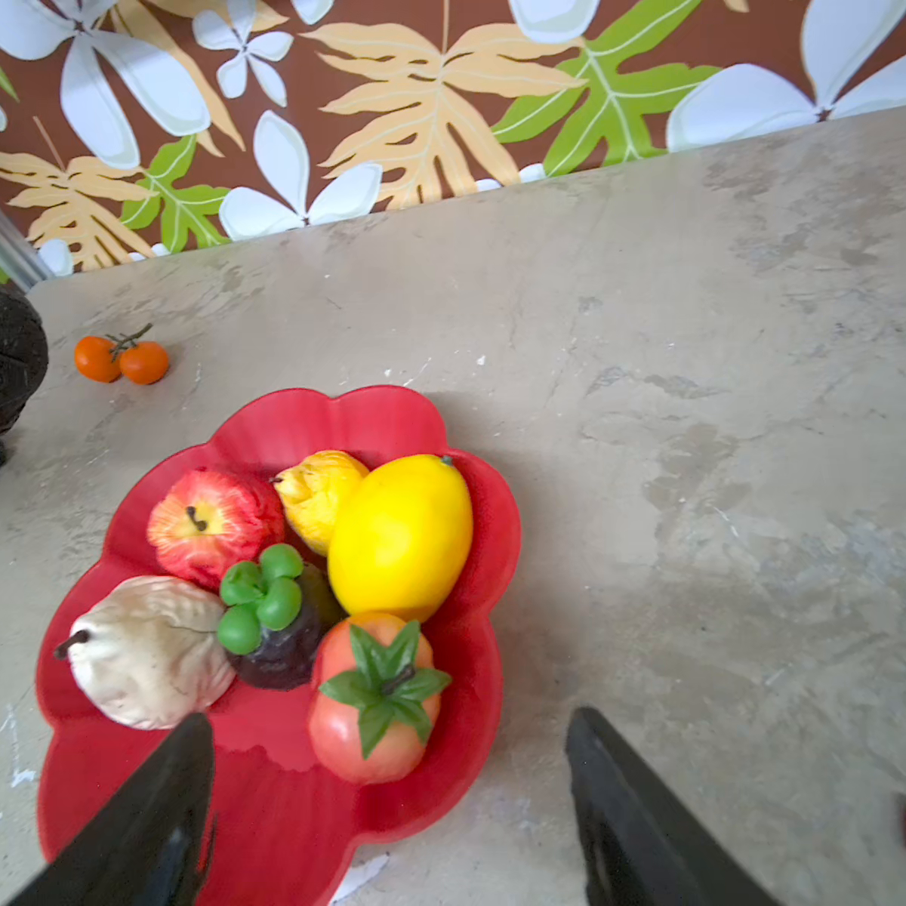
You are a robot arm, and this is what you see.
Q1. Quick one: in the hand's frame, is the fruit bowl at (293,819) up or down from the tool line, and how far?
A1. Move the gripper 14.4 centimetres down.

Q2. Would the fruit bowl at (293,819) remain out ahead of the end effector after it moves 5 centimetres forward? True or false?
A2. True.

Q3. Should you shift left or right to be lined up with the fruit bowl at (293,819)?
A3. For the fruit bowl at (293,819), it's left.

